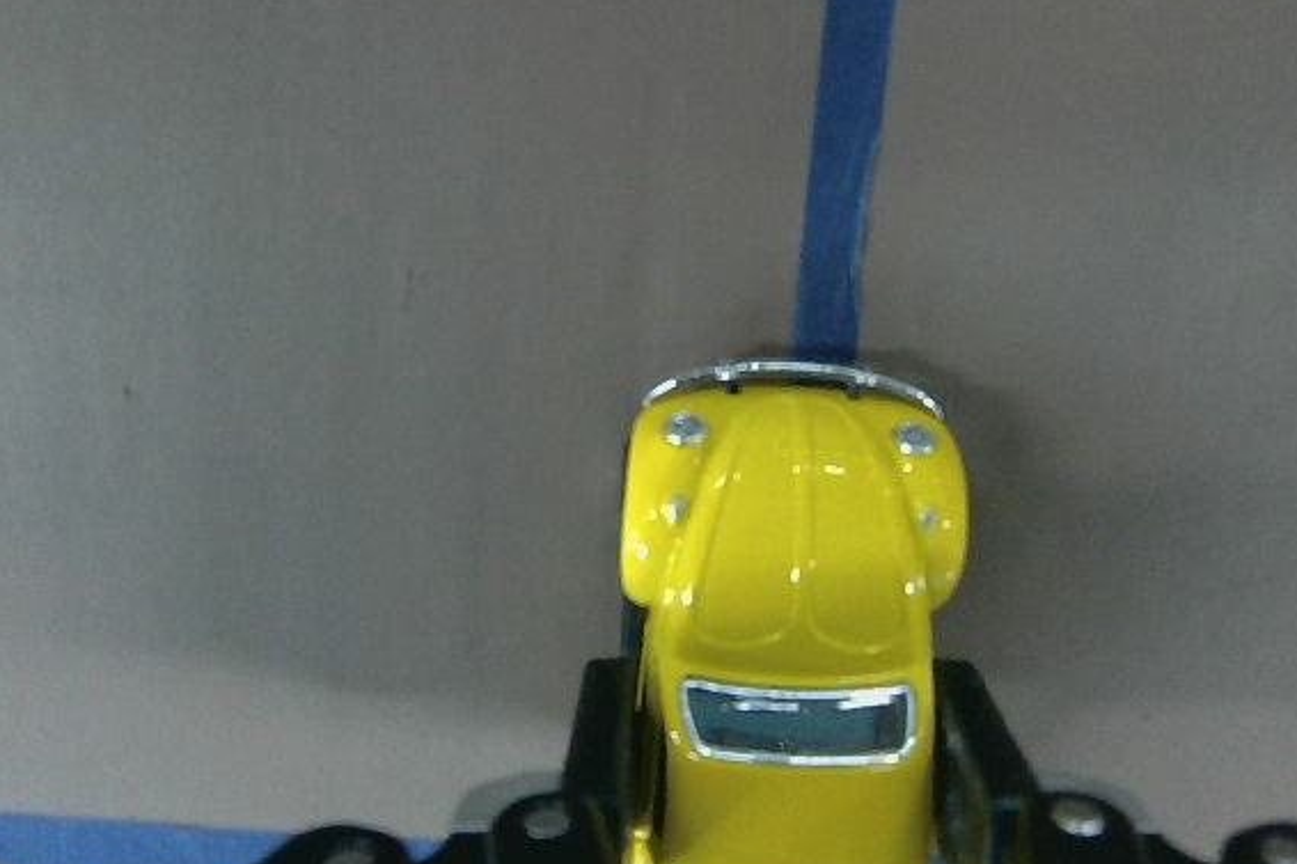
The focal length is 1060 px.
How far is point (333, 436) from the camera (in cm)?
16.0
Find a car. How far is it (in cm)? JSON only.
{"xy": [794, 489], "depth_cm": 13.8}
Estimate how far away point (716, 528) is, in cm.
13.7
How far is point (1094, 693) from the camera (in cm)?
17.3
